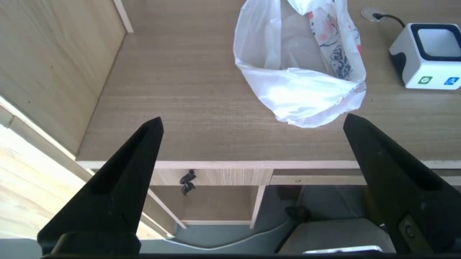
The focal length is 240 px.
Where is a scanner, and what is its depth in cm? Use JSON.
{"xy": [426, 53], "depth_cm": 41.0}
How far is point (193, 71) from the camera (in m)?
0.463
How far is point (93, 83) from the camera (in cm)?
40.9
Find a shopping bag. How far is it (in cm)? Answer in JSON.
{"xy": [302, 72], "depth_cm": 33.8}
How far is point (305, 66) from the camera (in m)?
0.466
